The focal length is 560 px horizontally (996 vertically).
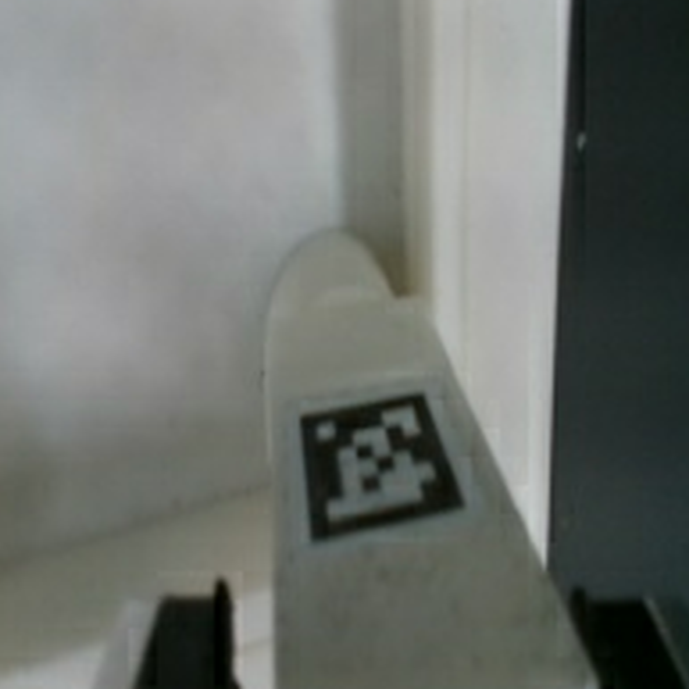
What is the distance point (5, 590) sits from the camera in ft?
0.43

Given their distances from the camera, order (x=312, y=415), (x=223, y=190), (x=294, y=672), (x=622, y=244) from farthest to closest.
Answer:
(x=622, y=244) > (x=223, y=190) > (x=312, y=415) > (x=294, y=672)

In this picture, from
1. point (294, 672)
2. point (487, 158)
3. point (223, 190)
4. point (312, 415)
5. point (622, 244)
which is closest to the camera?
point (294, 672)

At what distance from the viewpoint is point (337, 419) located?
88 mm

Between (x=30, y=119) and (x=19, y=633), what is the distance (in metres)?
0.06

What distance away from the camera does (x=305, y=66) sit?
0.421ft

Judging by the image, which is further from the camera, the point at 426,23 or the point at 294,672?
the point at 426,23

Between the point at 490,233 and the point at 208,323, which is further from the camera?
the point at 208,323

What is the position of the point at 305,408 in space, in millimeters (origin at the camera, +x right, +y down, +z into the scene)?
(-6, 6, 90)

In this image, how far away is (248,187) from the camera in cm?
13.2

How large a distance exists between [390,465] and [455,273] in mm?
42

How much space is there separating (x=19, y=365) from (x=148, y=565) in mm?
38

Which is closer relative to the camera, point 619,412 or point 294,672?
point 294,672

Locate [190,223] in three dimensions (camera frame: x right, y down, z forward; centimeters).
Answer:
(-3.5, -1.6, 13.1)

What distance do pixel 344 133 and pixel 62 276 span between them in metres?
0.07

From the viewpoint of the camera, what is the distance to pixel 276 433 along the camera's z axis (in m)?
0.09

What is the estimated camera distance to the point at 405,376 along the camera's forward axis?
0.09 meters

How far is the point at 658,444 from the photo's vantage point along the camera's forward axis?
0.553 feet

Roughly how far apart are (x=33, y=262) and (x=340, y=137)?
0.07 meters

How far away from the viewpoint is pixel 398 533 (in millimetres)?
72

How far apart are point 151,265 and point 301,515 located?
0.234 feet

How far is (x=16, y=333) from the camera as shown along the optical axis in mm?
129

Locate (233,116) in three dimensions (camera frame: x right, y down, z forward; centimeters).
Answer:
(-2.5, -2.9, 12.8)
